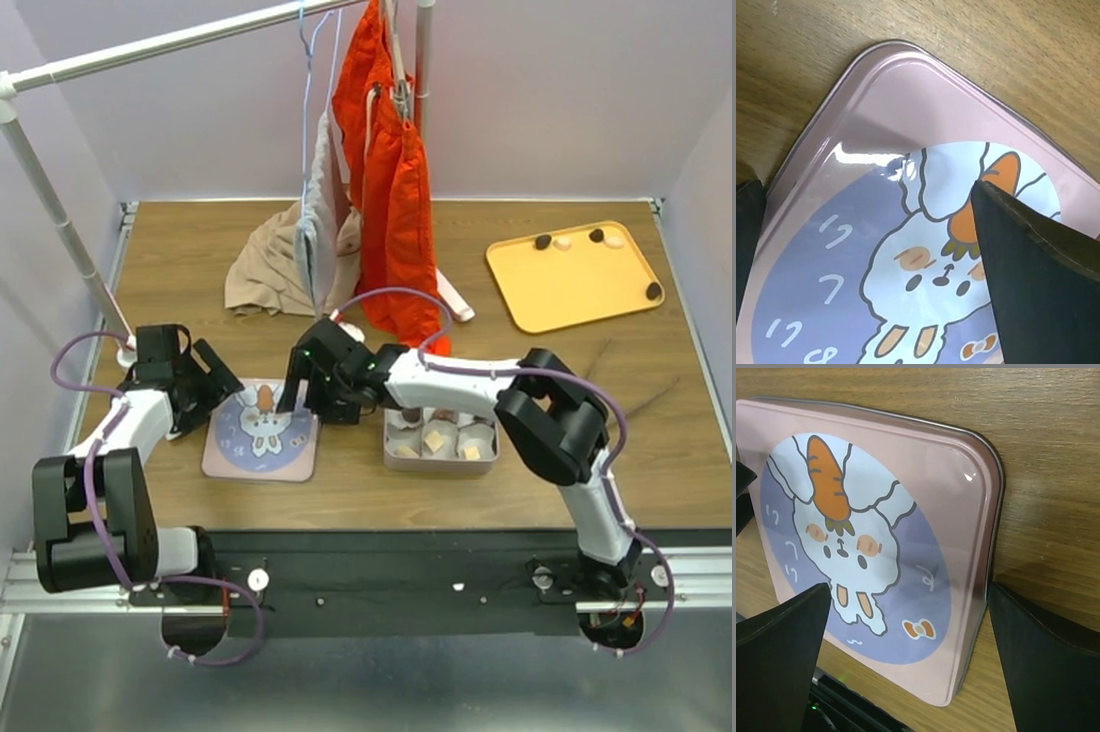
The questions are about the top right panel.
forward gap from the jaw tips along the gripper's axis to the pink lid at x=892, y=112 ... 0.024m
